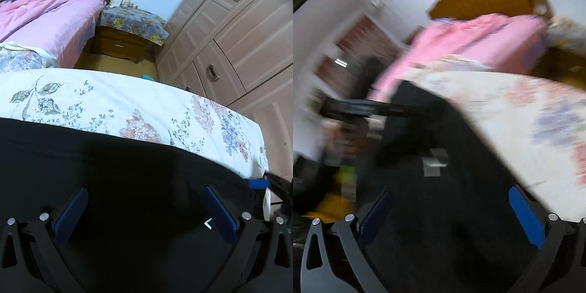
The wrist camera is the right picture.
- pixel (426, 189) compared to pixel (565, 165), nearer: Pixel (565, 165).
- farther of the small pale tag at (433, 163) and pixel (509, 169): The small pale tag at (433, 163).
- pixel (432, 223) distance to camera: 188 mm.
